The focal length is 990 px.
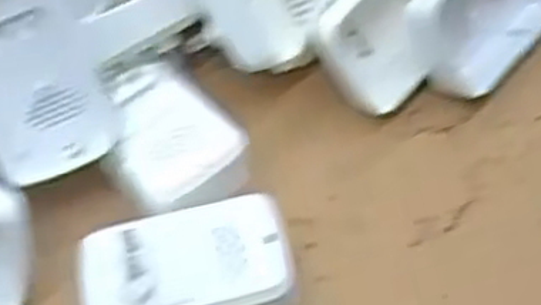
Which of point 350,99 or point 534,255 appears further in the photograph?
point 350,99

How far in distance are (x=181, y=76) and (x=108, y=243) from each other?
0.10 metres

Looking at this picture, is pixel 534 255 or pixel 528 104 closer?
pixel 534 255

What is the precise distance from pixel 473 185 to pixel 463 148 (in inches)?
0.90

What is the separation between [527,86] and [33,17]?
0.811ft

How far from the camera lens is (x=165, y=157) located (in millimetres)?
466

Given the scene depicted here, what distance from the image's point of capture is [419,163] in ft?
1.59

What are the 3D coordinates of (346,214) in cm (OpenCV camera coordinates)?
(3.6, 3.0, 46.9)

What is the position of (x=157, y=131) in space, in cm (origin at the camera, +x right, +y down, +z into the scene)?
(-5.4, -1.0, 47.3)

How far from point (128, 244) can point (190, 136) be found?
0.07m

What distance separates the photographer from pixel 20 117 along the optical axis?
18.67 inches

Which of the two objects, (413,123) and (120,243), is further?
(413,123)

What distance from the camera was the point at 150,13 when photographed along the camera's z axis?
1.558 ft

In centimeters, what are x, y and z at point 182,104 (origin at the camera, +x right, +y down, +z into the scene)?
(-4.2, -2.3, 48.2)

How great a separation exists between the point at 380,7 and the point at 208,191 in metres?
0.14

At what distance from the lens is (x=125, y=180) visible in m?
0.46

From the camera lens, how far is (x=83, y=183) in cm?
47.8

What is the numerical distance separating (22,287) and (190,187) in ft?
0.28

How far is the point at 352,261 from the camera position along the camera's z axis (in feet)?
1.50

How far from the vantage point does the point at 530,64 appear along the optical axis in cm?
51.0

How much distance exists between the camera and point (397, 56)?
506 millimetres
